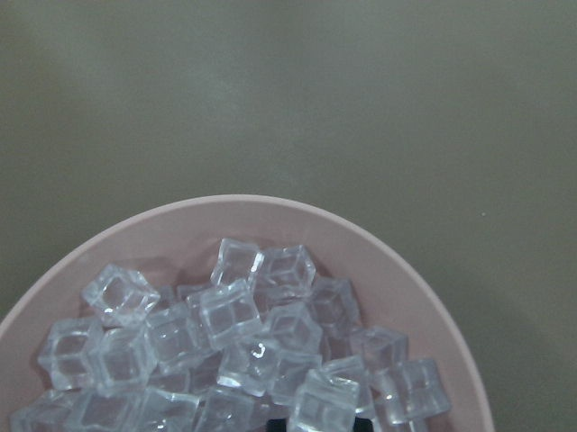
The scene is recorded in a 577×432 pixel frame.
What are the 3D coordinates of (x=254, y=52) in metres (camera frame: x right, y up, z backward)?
(-0.030, 0.147, -0.372)

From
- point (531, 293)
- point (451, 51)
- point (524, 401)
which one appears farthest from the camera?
point (451, 51)

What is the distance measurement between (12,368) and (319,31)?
352 millimetres

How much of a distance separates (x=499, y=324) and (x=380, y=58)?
0.249 meters

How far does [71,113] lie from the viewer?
1.066ft

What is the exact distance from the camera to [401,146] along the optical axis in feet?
1.130

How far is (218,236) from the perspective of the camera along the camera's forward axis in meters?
0.227

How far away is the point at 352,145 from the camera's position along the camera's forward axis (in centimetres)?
34.0

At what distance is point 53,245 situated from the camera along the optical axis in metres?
0.280

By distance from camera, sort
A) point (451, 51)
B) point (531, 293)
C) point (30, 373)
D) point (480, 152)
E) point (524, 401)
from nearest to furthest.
point (30, 373), point (524, 401), point (531, 293), point (480, 152), point (451, 51)

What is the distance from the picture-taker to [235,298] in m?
0.217

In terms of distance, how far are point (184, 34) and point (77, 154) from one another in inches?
5.75

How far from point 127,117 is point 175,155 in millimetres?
52

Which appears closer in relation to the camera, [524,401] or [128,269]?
[128,269]

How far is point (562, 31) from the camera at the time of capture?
16.99 inches

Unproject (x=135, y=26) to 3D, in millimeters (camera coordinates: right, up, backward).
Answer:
(-136, 170, -371)

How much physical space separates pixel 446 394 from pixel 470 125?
0.775 ft

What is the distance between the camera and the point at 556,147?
14.25 inches

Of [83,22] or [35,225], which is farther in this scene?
[83,22]

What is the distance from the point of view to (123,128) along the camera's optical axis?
12.76 inches

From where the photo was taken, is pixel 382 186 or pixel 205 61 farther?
pixel 205 61

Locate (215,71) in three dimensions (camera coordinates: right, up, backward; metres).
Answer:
(-0.062, 0.126, -0.358)

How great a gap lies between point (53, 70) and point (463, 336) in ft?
1.224
